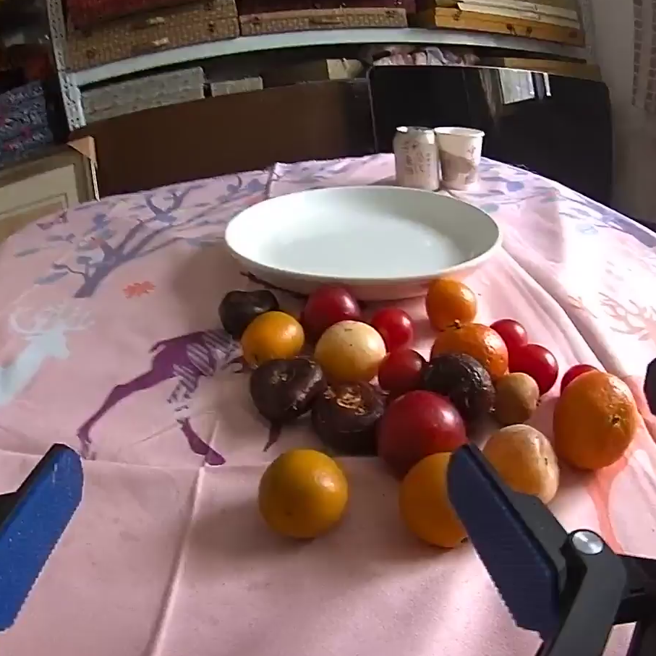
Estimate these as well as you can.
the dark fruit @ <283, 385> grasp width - 1.6 inches
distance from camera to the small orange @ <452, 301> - 11.0 inches
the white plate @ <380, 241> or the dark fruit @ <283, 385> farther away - the white plate
